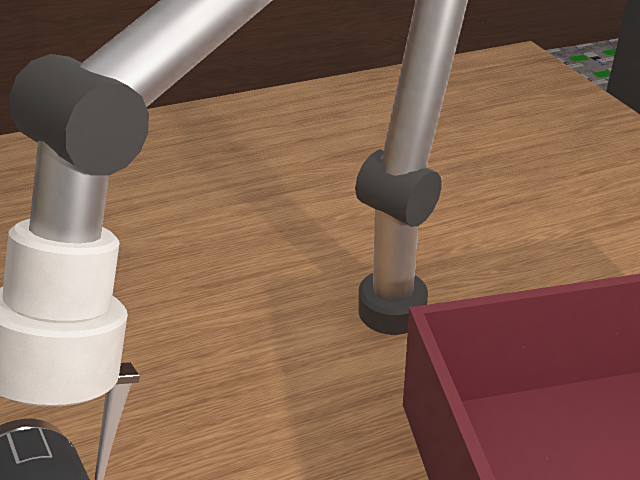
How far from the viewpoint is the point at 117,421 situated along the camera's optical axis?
493 mm

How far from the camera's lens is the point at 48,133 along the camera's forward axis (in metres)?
0.40

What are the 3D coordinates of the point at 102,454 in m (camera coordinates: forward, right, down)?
(0.497, -0.145, 0.143)

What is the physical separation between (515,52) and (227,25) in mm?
935

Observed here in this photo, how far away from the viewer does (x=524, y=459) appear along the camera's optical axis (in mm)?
621

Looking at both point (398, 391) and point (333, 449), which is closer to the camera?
point (333, 449)

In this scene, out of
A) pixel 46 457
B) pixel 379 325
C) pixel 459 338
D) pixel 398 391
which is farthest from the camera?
pixel 379 325

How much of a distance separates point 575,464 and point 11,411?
497 mm

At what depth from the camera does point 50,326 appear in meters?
0.42

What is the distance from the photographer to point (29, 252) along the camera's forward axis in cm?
41.0

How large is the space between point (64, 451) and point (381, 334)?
342 millimetres

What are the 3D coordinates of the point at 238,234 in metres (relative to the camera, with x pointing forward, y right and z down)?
(0.881, -0.096, -0.007)

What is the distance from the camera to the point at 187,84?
2.79 metres

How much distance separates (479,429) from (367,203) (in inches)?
8.72

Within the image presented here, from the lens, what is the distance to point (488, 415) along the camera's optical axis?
25.89 inches

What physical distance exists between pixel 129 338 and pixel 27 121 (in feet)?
1.24

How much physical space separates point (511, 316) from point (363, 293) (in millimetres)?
171

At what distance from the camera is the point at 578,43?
3225 millimetres

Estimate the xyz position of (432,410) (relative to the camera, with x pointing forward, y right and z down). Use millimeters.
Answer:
(569, 86, 130)

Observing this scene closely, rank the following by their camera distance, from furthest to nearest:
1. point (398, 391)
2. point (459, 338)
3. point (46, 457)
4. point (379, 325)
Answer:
point (379, 325), point (398, 391), point (459, 338), point (46, 457)

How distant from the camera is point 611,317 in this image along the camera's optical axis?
63.9cm

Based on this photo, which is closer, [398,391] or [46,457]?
[46,457]

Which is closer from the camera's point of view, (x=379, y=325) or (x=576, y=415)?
(x=576, y=415)
